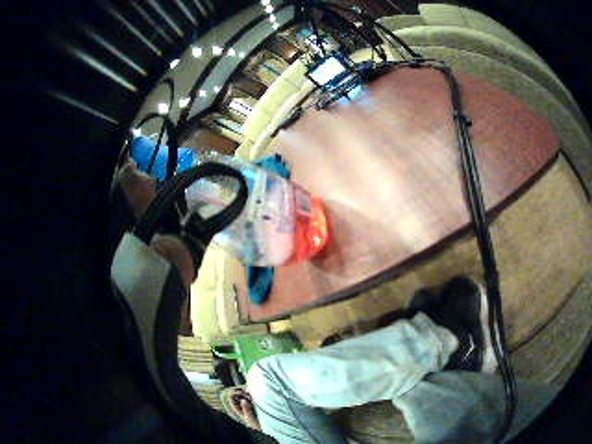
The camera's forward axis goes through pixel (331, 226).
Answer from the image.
Who's farther from the camera here, the spot at pixel <317, 237> or the spot at pixel <246, 243>?
=> The spot at pixel <317, 237> sits farther back.
How far off is the spot at pixel <246, 243> from the spot at pixel <317, 237>? A rough figure will do.
=> I get 0.06 metres.
depth of the spot at pixel <370, 206>
A rough figure will do.
=> It's roughly 0.12 metres from the lens.
Please verify whether the lens is less than 0.055 metres from the spot at pixel <385, 209>.
=> no
The spot at pixel <376, 224> is how far from the camera? A rough figure will do.
=> The camera is 0.12 metres from the spot at pixel <376, 224>.
